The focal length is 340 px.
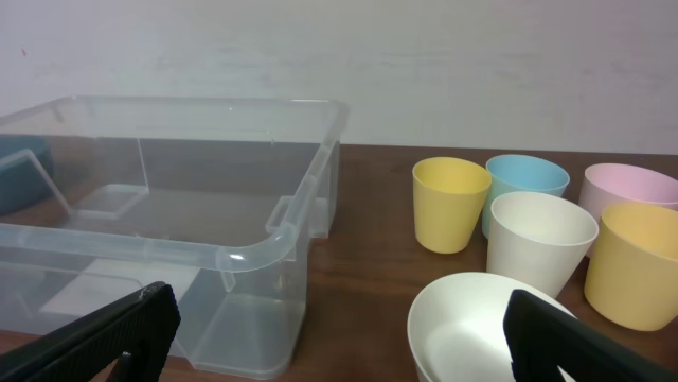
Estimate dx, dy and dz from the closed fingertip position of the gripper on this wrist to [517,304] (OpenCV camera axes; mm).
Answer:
(48, -5, -5)

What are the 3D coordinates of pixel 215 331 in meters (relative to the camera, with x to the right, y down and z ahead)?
(-0.079, 0.093, 0.224)

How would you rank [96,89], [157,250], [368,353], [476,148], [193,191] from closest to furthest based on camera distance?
[157,250] → [368,353] → [193,191] → [476,148] → [96,89]

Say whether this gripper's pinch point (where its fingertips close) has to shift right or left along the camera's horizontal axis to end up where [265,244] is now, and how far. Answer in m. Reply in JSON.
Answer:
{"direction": "left", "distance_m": 0.037}

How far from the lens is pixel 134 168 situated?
1.539 feet

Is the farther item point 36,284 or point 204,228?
point 204,228

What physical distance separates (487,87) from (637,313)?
0.361m

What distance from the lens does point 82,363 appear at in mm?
63

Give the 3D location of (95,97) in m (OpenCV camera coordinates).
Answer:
(-0.303, -0.117, 0.430)

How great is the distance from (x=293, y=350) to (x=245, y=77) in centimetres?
44.6

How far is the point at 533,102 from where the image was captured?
0.525 metres

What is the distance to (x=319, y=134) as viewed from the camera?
1.251 ft

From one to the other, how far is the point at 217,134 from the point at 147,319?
358mm

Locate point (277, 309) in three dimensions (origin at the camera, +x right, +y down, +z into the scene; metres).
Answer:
(-0.037, 0.076, 0.218)

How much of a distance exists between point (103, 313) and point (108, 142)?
0.470m

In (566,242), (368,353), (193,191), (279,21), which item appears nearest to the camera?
(368,353)

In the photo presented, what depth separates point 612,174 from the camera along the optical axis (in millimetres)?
334

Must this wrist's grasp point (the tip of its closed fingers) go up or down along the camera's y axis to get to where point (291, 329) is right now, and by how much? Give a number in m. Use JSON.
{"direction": "down", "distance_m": 0.070}

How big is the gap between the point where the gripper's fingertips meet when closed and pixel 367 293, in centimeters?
23.3

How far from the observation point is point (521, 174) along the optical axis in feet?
1.199

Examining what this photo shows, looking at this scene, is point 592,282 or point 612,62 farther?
point 612,62

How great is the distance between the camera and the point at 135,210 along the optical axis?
1.442 ft

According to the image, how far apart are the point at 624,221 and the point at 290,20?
0.469 metres

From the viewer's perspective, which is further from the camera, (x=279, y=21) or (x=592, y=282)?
(x=279, y=21)

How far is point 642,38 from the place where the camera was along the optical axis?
465 millimetres

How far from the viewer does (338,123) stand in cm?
33.1

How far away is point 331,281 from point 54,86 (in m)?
0.678
